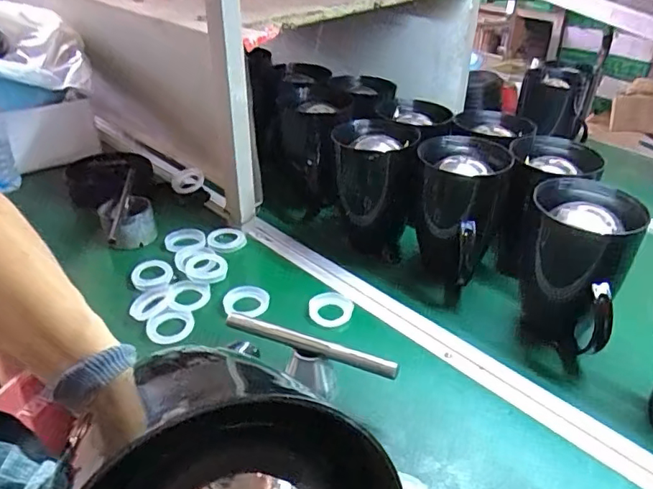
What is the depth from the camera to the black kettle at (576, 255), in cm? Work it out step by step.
Opposite edges: (598, 180), (541, 341)
Physical size across the line of sight: about 21.4 cm
Apparent size = sqrt((598 - 541)^2 + (341 - 180)^2) = 171 px
Focal length: about 530 px
Depth = focal length * physical size / apparent size = 530 * 21.4 / 171 = 66.3 cm
